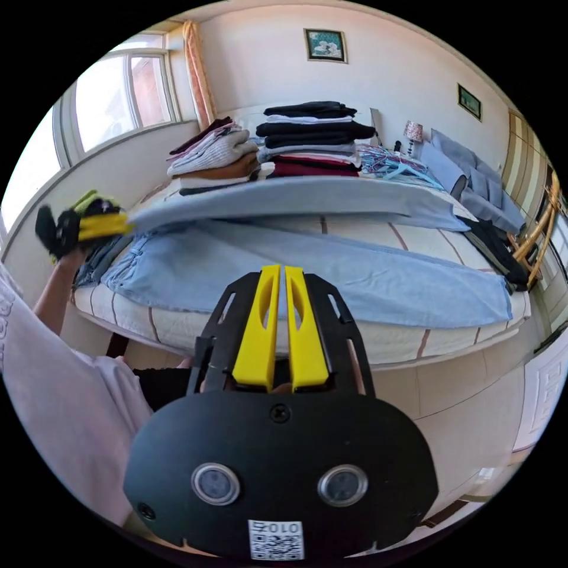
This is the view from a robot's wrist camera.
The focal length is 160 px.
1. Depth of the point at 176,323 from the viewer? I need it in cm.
31.3 cm.
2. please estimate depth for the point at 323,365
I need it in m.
0.064 m.
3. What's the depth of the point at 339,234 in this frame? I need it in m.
0.370 m.
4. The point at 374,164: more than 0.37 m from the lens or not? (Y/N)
Y.
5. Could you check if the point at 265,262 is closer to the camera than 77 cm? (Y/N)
Y.
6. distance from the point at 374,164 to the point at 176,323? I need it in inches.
43.2 in.
